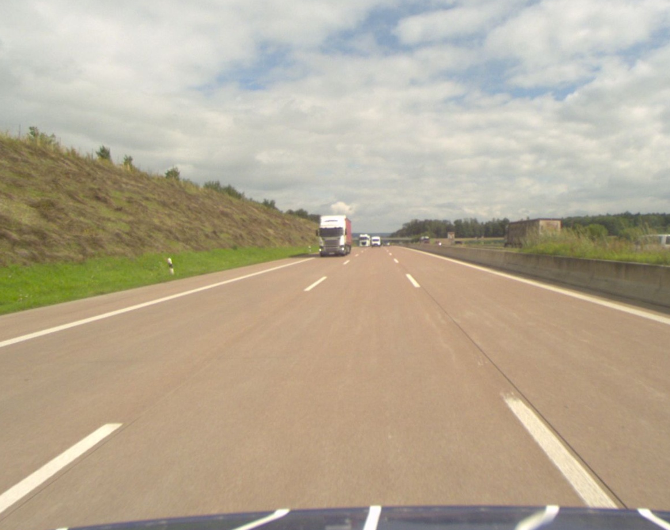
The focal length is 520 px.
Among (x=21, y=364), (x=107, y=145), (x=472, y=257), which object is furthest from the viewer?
(x=107, y=145)

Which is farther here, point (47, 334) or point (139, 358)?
point (47, 334)

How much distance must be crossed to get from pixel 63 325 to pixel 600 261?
13543 mm

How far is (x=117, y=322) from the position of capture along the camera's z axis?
11.9 m

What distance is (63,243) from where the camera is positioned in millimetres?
26683

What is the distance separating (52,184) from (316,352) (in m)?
32.5

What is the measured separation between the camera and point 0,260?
846 inches

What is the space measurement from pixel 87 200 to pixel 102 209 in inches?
44.9

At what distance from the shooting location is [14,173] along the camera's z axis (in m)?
32.3

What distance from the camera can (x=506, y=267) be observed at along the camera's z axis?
23.5 m

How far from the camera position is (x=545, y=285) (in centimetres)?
1624

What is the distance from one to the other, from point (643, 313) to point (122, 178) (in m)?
49.0

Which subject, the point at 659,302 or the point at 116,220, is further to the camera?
the point at 116,220

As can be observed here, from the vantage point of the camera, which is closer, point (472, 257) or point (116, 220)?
point (472, 257)

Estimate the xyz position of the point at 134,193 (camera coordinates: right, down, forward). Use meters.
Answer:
(-17.33, -6.37, 47.64)

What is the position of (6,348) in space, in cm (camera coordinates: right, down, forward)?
(-558, 141, 960)

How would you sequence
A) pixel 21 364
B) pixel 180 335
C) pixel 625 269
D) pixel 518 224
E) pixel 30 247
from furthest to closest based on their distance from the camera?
pixel 518 224
pixel 30 247
pixel 625 269
pixel 180 335
pixel 21 364

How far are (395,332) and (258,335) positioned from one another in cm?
248

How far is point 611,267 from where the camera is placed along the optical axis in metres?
13.0

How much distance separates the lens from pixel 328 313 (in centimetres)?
1210

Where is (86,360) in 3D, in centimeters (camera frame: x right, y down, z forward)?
(-366, 141, 825)

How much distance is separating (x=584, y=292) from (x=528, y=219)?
51.0 m

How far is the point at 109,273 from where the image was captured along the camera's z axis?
85.7ft
